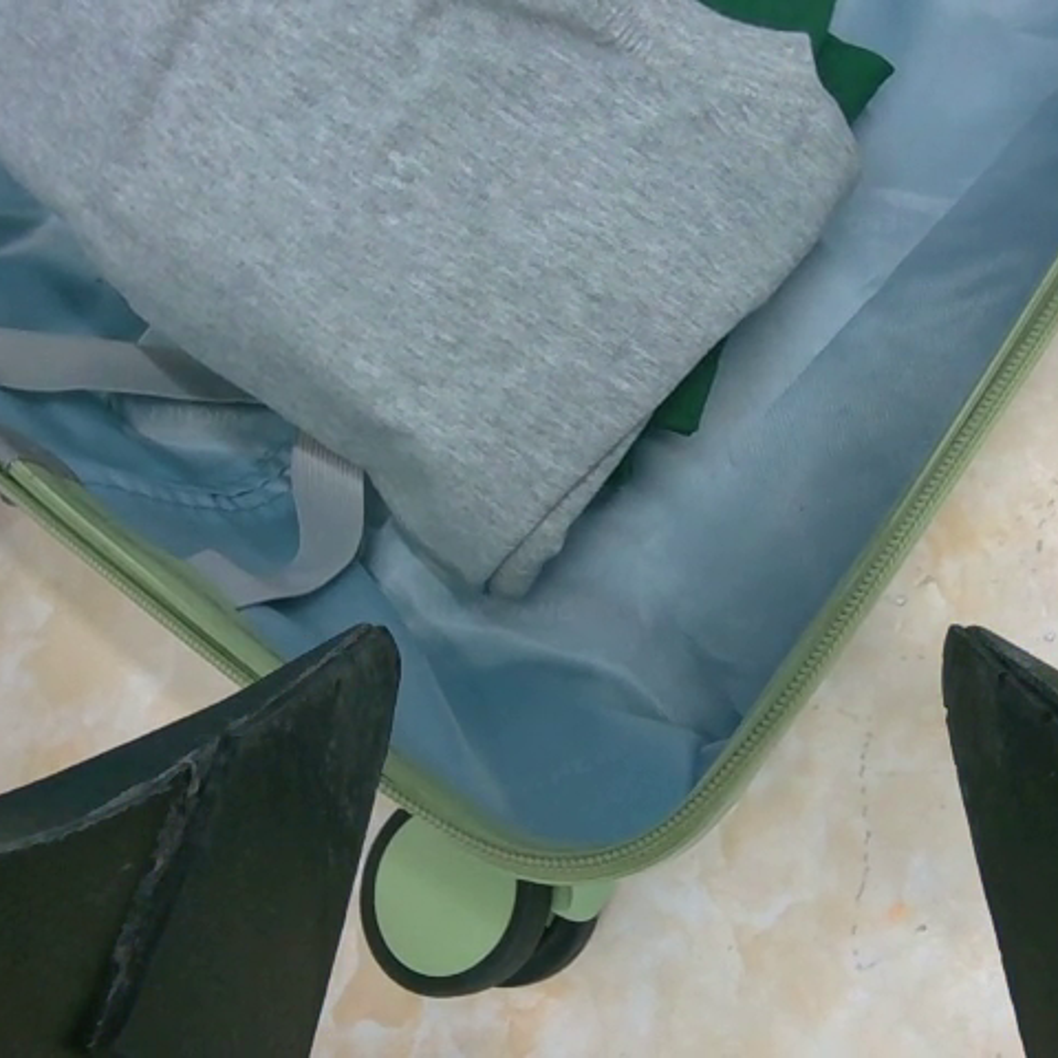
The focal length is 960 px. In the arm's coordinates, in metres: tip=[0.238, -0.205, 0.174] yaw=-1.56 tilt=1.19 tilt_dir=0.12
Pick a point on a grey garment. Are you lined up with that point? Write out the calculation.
Grey garment: pixel (446, 208)
Spot straight below the gripper: (798, 743)
Offset right in the image ~ -0.075 m
Offset up in the image ~ 0.132 m
Image right, in the arm's axes = (cos(yaw), sin(yaw)) = (cos(-1.56), sin(-1.56)) = (0.011, -1.000)
Image up, in the arm's axes = (-sin(yaw), cos(yaw)) = (1.000, 0.011)
Move = offset right * image right + offset up * image up = -0.075 * (0.011, -1.000) + 0.132 * (1.000, 0.011) = (0.131, 0.076) m
Target = tip + move = (0.238, -0.205) + (0.131, 0.076) = (0.369, -0.129) m
Length of the move = sqrt(0.131**2 + 0.076**2) = 0.151 m
Lined up (within 0.02 m)? 0.151 >= 0.02, so no
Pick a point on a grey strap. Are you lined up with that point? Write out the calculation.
Grey strap: pixel (29, 362)
Spot straight below the gripper: (798, 743)
Offset right in the image ~ -0.236 m
Offset up in the image ~ 0.119 m
Image right, in the arm's axes = (cos(yaw), sin(yaw)) = (cos(-1.56), sin(-1.56)) = (0.011, -1.000)
Image up, in the arm's axes = (-sin(yaw), cos(yaw)) = (1.000, 0.011)
Move = offset right * image right + offset up * image up = -0.236 * (0.011, -1.000) + 0.119 * (1.000, 0.011) = (0.116, 0.237) m
Target = tip + move = (0.238, -0.205) + (0.116, 0.237) = (0.354, 0.032) m
Length of the move = sqrt(0.116**2 + 0.237**2) = 0.264 m
Lined up (within 0.02 m)? 0.264 >= 0.02, so no
